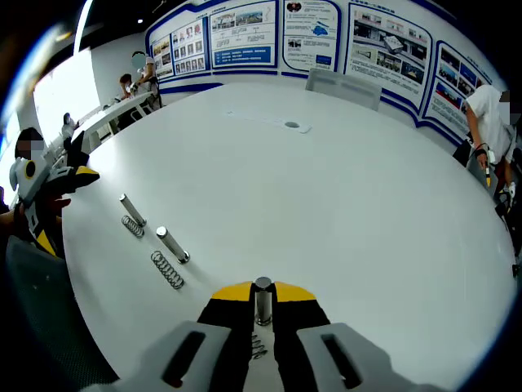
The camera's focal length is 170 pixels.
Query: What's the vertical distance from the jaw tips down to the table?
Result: 4.5 cm.
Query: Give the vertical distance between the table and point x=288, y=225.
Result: 0.0 cm.
